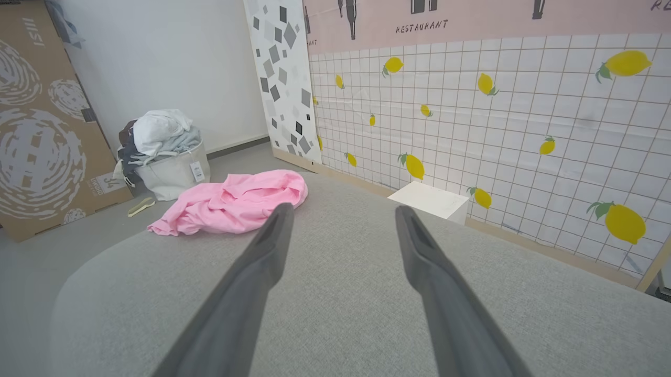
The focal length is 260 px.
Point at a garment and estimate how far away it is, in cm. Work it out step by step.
Location: (161, 124)
Opposite edges: (147, 112), (168, 139)
Size in the image = sqrt((168 - 147)^2 + (139 - 112)^2) = 34 px
True size: about 17.5 cm
Depth = focal length * true size / size in the image = 260 * 17.5 / 34 = 133.8 cm
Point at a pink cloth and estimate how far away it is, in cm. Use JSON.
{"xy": [227, 207], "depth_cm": 40.9}
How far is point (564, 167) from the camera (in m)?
0.641
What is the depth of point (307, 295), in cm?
29.5
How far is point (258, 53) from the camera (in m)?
1.461
